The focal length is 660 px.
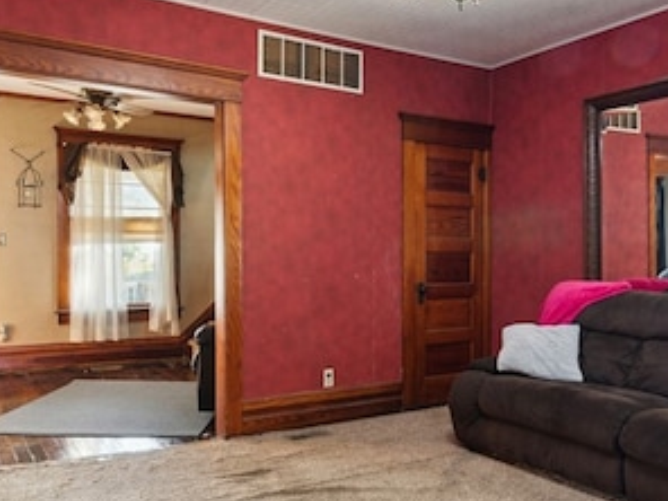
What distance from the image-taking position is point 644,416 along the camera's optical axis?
3.10 metres

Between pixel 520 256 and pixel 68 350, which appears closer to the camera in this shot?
pixel 520 256

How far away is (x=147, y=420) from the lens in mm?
4956

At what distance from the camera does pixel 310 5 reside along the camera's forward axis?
4.32 m

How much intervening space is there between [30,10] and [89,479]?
8.66ft

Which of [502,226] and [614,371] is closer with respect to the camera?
[614,371]

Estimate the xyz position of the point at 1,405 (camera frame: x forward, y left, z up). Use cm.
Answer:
(546, 268, -125)

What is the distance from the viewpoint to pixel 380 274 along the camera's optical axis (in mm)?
5163

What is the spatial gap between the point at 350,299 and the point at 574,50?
2531 mm

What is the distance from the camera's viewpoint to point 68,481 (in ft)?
11.9

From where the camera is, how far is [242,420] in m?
4.51

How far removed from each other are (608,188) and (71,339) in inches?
215

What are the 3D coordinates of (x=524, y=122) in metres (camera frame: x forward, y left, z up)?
(5.40, -1.58, 1.05)

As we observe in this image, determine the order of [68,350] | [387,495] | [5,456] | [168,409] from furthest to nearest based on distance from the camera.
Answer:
[68,350] → [168,409] → [5,456] → [387,495]

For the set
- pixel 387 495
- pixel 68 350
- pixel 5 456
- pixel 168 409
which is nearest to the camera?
pixel 387 495

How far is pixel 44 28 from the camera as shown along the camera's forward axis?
3.83m

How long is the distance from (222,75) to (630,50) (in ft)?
9.24

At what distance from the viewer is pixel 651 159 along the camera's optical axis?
15.2ft

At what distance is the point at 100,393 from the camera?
230 inches

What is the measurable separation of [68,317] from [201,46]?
152 inches

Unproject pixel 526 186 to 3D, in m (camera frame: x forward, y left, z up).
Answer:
(5.38, -1.59, 0.53)

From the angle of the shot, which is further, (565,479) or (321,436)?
(321,436)

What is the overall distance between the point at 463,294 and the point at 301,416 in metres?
1.77
